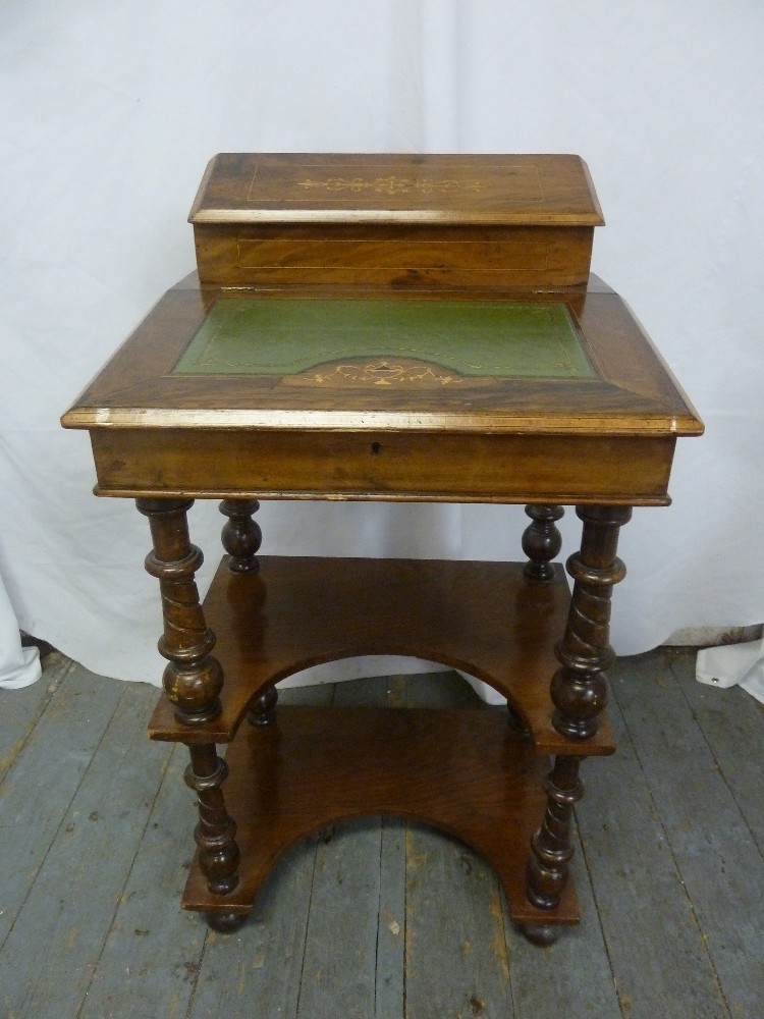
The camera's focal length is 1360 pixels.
bigger one? the hinged lid at 397,190 vs the sloped desk top at 384,397
Answer: the sloped desk top
length the knopped turned leg at 575,702 please
Round it.
Answer: roughly 0.4 meters
Would a ruler show the knopped turned leg at 575,702 as wider than 0.02 meters? True or false?
Answer: true
What's the z-distance of the hinged lid at 397,190 from the camera? Round it.
Answer: roughly 1.5 meters
